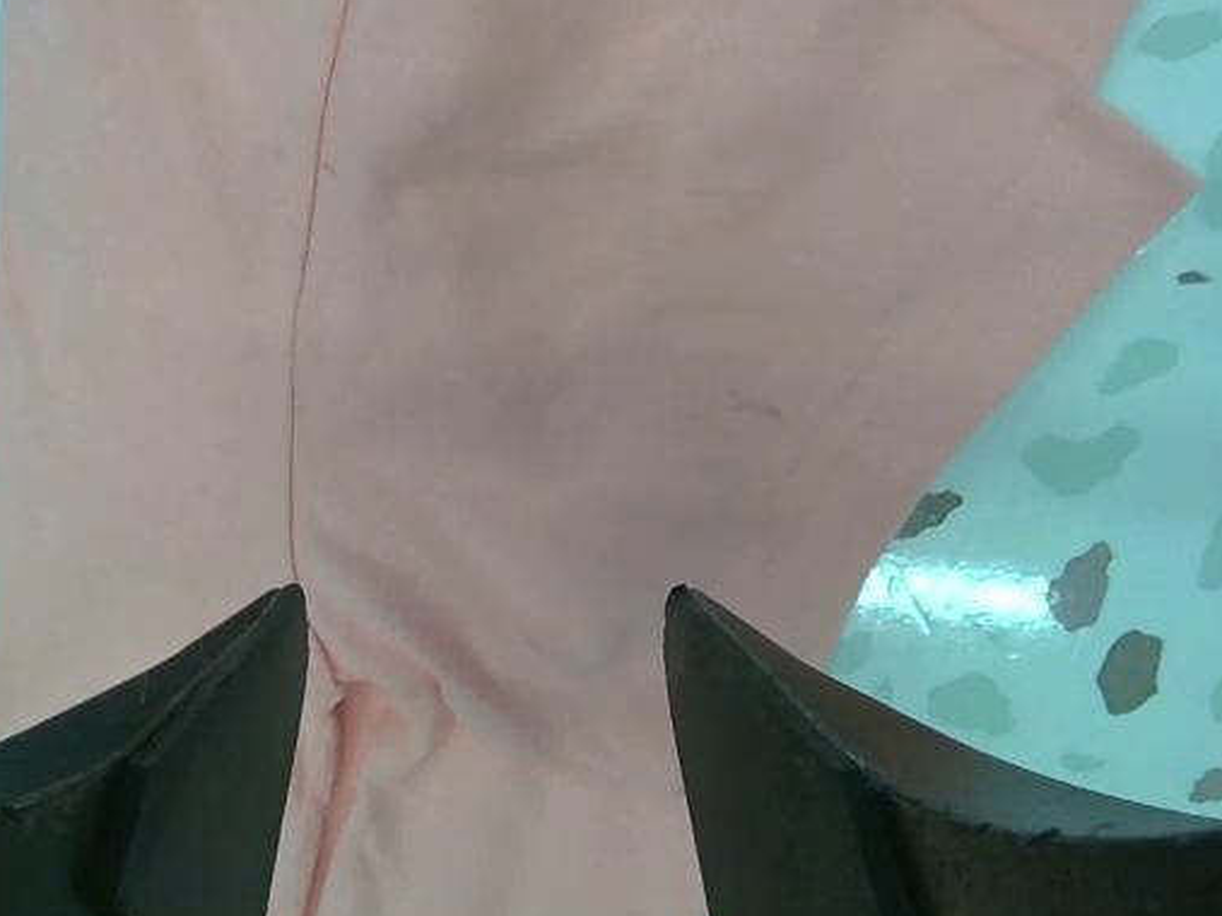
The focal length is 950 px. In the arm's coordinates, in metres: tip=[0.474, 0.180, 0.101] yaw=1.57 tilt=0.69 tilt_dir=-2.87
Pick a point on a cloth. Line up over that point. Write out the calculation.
Cloth: at (545, 266)
Spot straight below the gripper: (563, 499)
Offset right in the picture ≈ -0.004 m
Offset up in the picture ≈ 0.054 m
Picture right, in the arm's axes = (cos(yaw), sin(yaw)) = (cos(1.57), sin(1.57)) = (0.001, 1.000)
Picture up, in the arm's axes = (-sin(yaw), cos(yaw)) = (-1.000, 0.001)
Move = offset right × picture right + offset up × picture up = -0.004 × (0.001, 1.000) + 0.054 × (-1.000, 0.001) = (-0.054, -0.004) m
Goal = tip + move = (0.474, 0.180) + (-0.054, -0.004) = (0.420, 0.176) m
Distance to move = √((-0.054)² + (-0.004)²) = 0.054 m
Lined up to begin with (within 0.02 m)? 0.054 ≥ 0.02, so no
